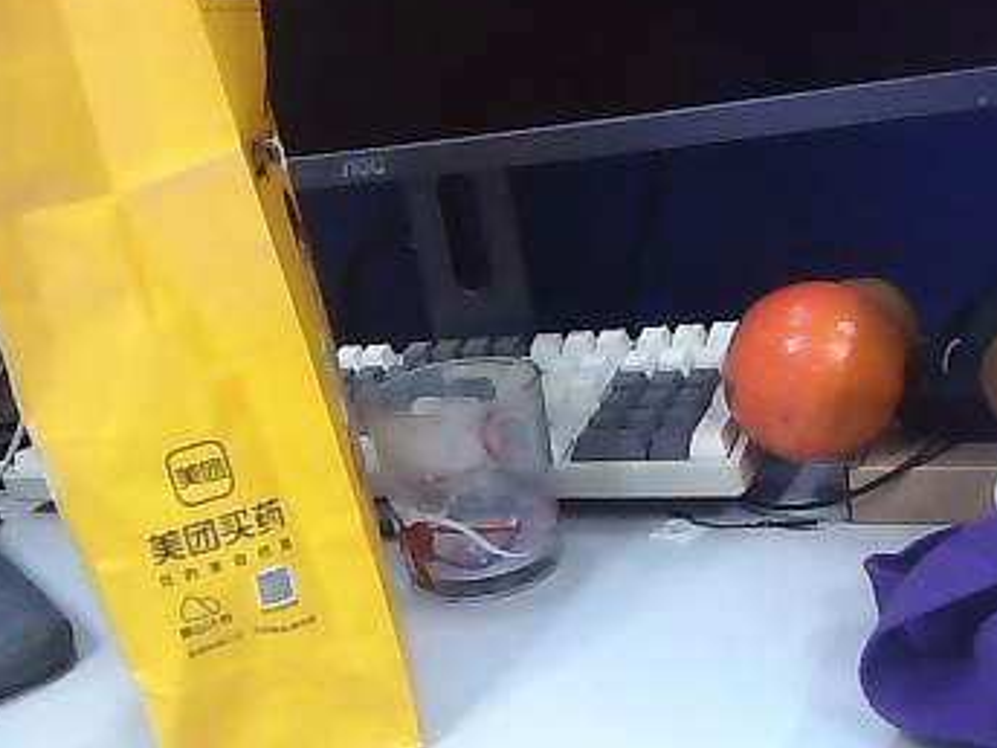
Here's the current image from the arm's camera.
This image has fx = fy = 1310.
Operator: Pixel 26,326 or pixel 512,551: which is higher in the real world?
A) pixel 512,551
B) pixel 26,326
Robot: B
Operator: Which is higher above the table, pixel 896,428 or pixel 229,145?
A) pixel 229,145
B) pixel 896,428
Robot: A
